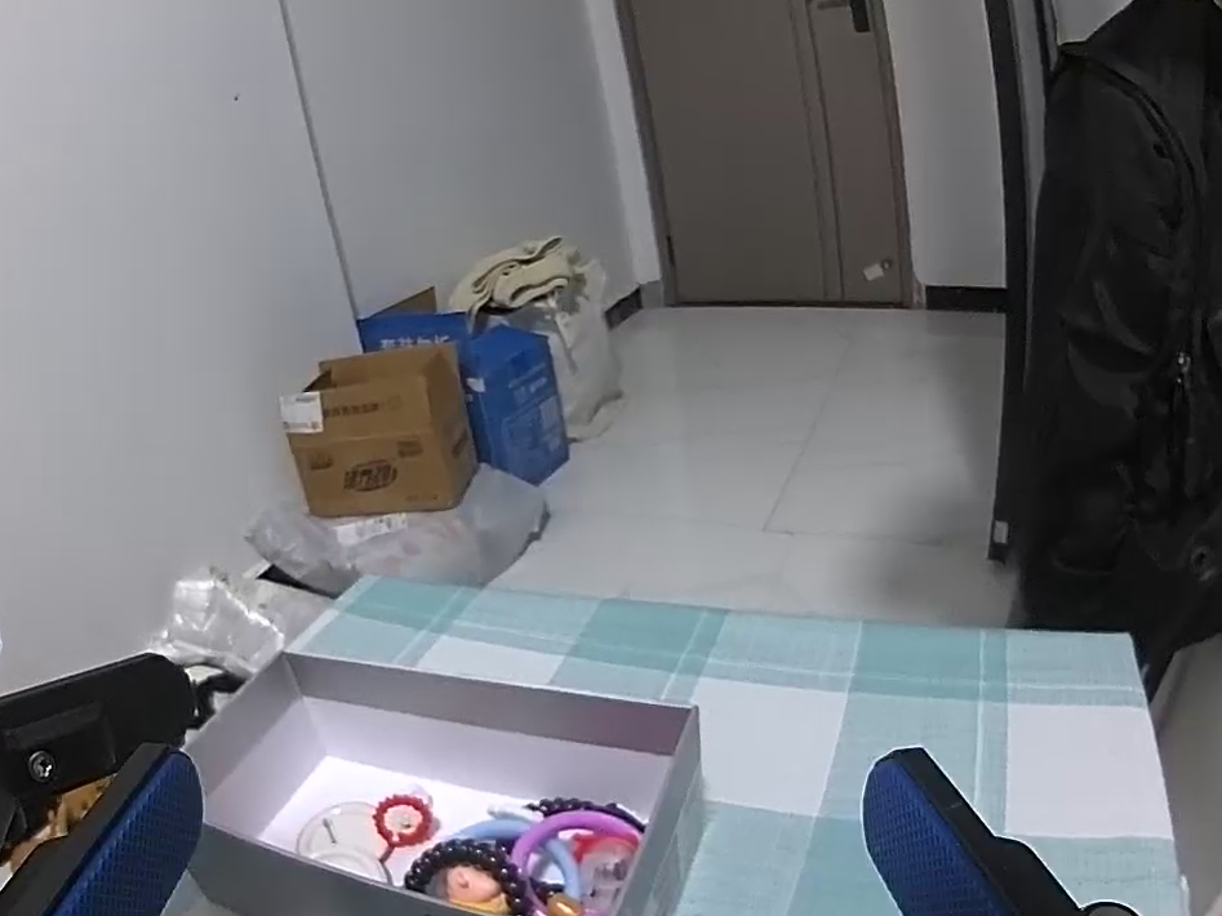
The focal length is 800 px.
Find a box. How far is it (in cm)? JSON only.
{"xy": [311, 725], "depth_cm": 34.1}
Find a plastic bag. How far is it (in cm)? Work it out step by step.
Location: (476, 539)
Opposite edges: (272, 564), (545, 515)
Size in the image = √((545 − 272)² + (564 − 515)²) = 277 px
Actual size ≈ 46.3 cm
Distance = focal length × actual size / size in the image = 800 × 46.3 / 277 = 133.7 cm
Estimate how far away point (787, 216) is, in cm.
230.6
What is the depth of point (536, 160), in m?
1.986
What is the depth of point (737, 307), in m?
2.486
